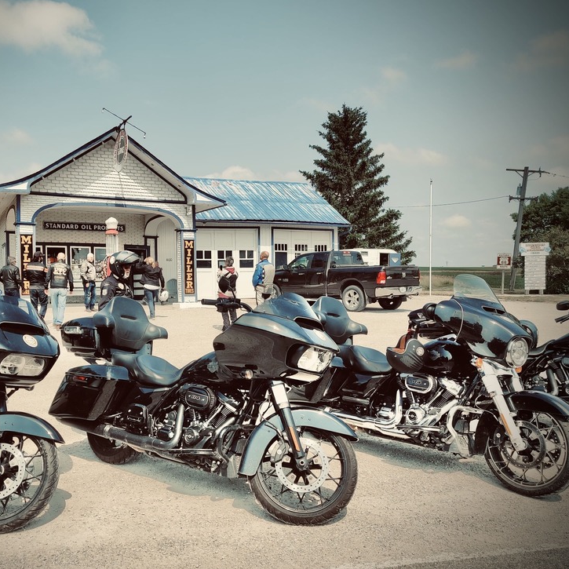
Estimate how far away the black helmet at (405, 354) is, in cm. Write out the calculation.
Opposite edges: (385, 354), (424, 354)
Actual span ≈ 29.9 cm
Span in the image = 424 - 385 = 39 px
Focal length ≈ 580 px
Depth = focal length * actual span / span in the image = 580 * 29.9 / 39 = 444.7 cm
